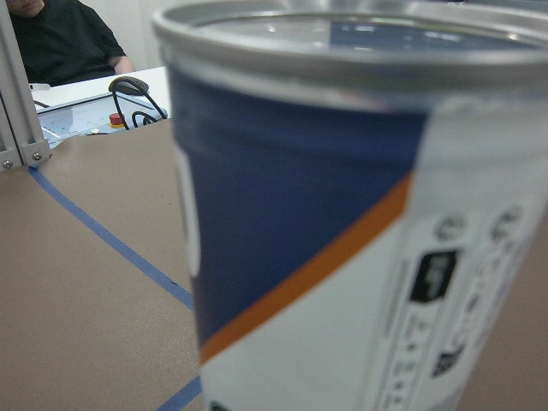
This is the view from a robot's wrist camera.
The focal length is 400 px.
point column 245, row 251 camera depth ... 0.101 meters.
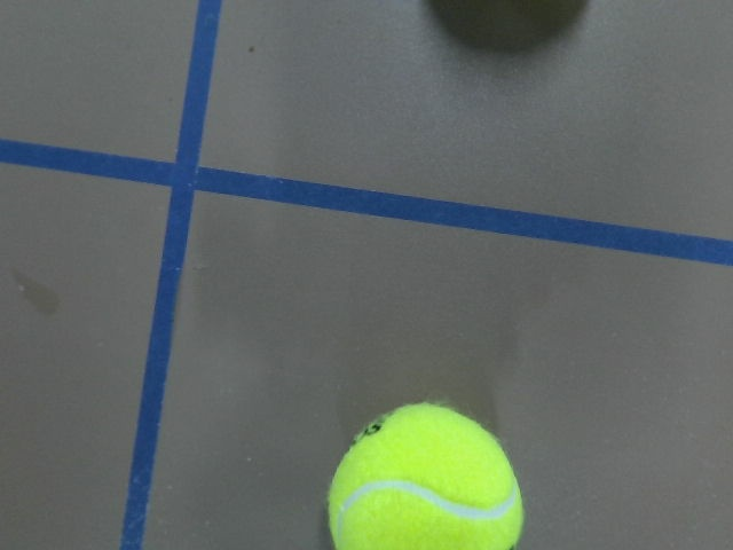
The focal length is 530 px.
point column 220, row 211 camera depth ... 0.211 meters.
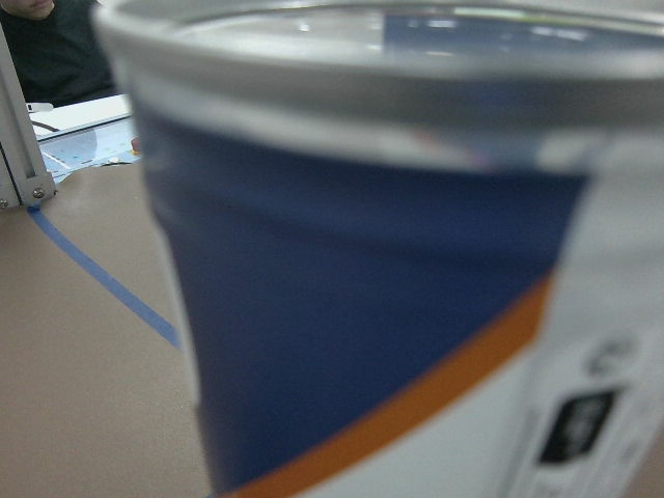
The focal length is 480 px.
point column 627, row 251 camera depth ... 0.165 meters.
